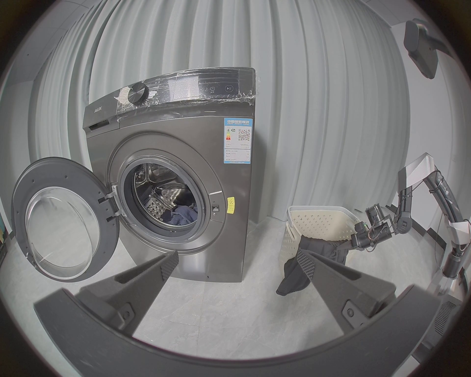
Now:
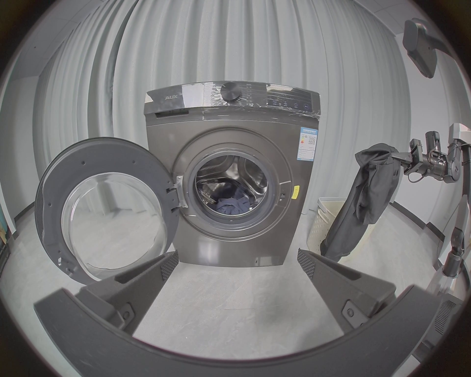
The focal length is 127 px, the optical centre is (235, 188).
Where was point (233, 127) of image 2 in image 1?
[145, 131]
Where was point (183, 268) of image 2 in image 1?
hidden
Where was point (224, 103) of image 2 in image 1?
[133, 107]
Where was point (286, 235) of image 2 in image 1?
[233, 254]
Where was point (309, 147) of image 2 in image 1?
[241, 144]
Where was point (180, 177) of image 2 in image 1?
[114, 187]
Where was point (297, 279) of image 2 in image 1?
[256, 300]
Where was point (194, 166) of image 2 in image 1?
[121, 175]
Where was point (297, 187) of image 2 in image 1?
[232, 199]
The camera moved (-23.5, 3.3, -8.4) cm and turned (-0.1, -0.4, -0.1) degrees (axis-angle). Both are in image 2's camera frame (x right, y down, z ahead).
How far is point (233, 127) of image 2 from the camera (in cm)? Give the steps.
Same point in image 1: (145, 131)
Lens distortion: too large to triangulate
Depth ≈ 36.9 cm
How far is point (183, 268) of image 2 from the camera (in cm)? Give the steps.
Same point in image 1: hidden, so can't triangulate
Depth ≈ 62.3 cm
